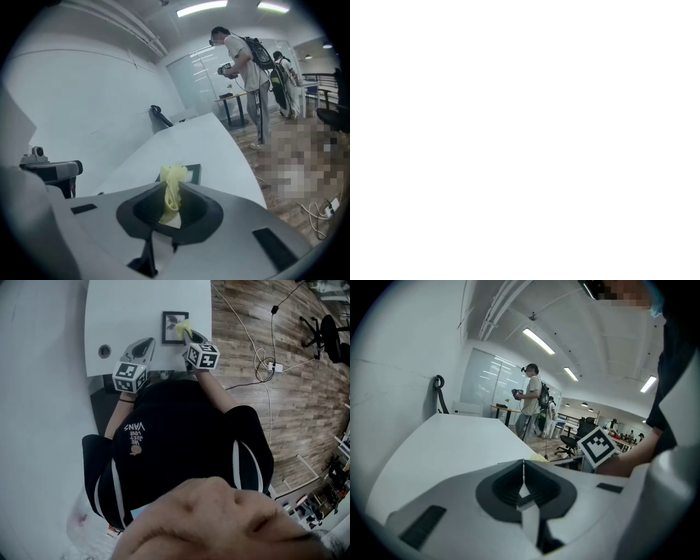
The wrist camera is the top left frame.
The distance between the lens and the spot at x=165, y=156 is 33.3 cm.
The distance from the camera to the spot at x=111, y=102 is 73.2 cm.
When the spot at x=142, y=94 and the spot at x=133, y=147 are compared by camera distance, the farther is the spot at x=142, y=94.
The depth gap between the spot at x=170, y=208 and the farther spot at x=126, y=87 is 87.7 cm.
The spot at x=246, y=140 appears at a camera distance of 115.9 cm.
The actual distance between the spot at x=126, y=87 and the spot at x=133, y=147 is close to 86.3 cm.
